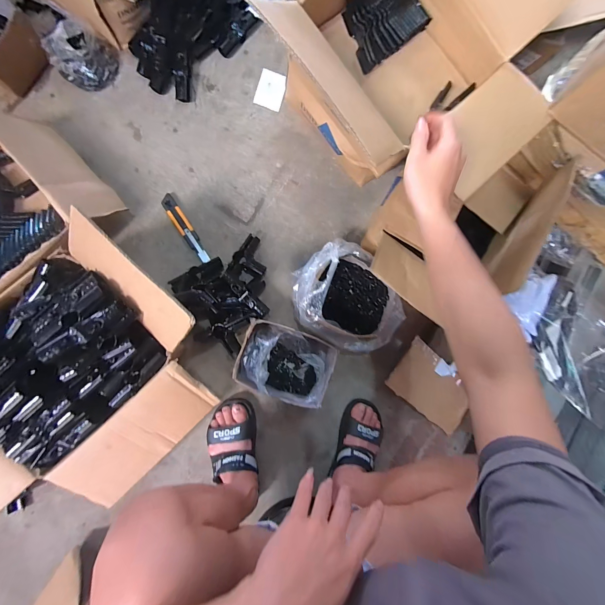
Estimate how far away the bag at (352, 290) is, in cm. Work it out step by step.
Edges: (312, 255), (377, 349)
Actual size: about 27.2 cm
Size in the image = sqrt((377 - 312)^2 + (349 - 255)^2) = 114 px
Focal length: about 290 px
Depth = focal length * actual size / size in the image = 290 * 27.2 / 114 = 69.2 cm
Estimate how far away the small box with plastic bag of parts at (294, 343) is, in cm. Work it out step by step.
Edges: (240, 349), (329, 380)
Actual size: about 22.0 cm
Size in the image = sqrt((329 - 240)^2 + (380 - 349)^2) = 94 px
Depth = focal length * actual size / size in the image = 290 * 22.0 / 94 = 67.9 cm
